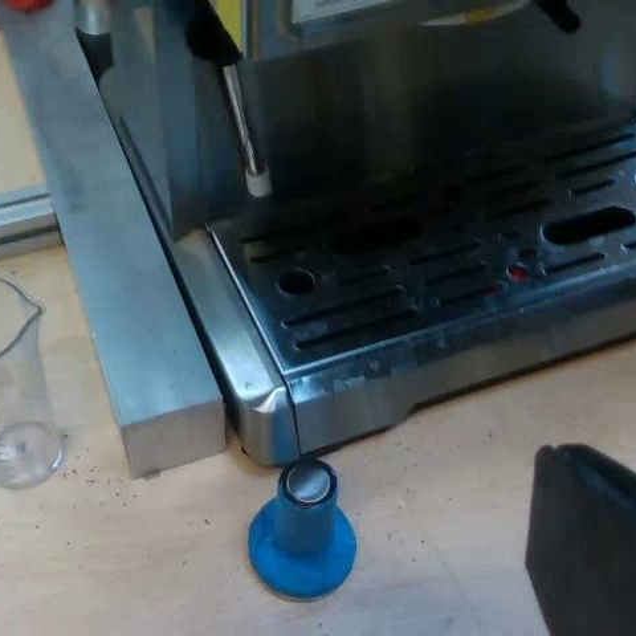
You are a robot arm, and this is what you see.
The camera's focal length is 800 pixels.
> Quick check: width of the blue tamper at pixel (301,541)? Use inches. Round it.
approx. 2 inches
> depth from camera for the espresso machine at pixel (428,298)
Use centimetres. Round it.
approx. 40 centimetres
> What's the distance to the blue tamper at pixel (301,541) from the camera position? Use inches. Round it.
approx. 14 inches
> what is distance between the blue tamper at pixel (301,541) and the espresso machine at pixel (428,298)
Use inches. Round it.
approx. 6 inches
